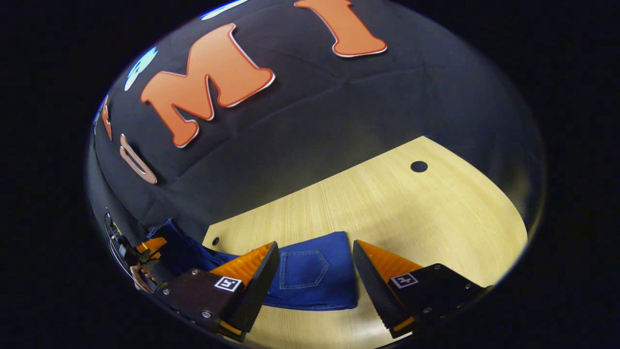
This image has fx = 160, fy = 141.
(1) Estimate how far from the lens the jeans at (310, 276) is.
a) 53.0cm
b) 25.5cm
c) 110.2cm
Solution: b
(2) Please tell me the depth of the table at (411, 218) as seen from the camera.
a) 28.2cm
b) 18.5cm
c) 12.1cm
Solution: a
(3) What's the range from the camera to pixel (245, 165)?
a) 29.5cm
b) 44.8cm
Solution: b
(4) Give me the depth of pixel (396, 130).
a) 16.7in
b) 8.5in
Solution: a
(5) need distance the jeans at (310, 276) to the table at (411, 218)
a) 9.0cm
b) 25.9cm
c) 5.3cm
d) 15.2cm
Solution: b
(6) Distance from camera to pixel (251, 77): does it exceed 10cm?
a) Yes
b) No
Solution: a
